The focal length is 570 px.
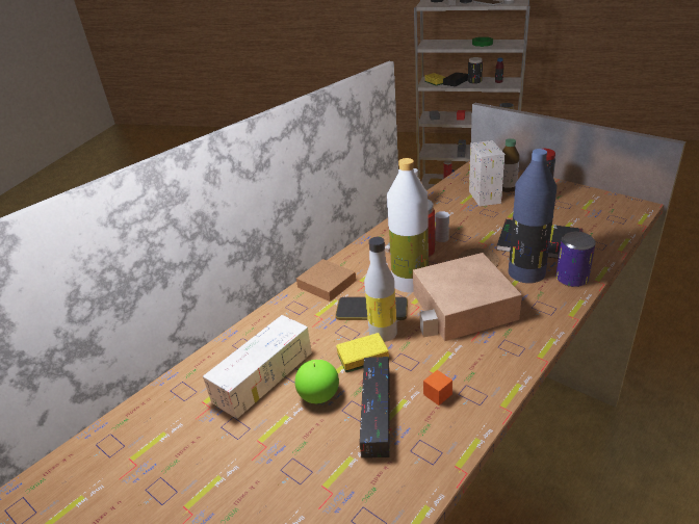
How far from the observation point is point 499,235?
1.481m

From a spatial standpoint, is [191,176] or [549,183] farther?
[191,176]

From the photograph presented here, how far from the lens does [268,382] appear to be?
1089mm

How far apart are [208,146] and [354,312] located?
1.964ft

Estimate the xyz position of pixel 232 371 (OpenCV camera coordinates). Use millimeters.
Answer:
(-212, 200, 1050)

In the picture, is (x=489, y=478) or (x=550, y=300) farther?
(x=489, y=478)

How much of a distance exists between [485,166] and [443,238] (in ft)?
0.832

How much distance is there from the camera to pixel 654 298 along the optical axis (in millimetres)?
2471

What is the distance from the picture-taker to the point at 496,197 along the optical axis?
5.274ft

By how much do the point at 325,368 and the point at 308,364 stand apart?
33 mm

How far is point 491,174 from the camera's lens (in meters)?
1.565

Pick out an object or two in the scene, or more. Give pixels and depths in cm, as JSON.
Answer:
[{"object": "bottle", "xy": [380, 293], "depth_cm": 111.0}, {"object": "can", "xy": [575, 259], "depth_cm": 122.7}, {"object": "box", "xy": [466, 295], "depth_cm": 117.1}]

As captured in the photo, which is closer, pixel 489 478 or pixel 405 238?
pixel 405 238

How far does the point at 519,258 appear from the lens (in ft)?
4.182

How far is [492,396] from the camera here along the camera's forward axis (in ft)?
3.379

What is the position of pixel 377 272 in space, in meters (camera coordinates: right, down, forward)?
(0.054, 0.021, 1.096)

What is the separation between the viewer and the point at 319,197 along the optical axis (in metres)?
1.877

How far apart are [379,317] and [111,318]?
70.3cm
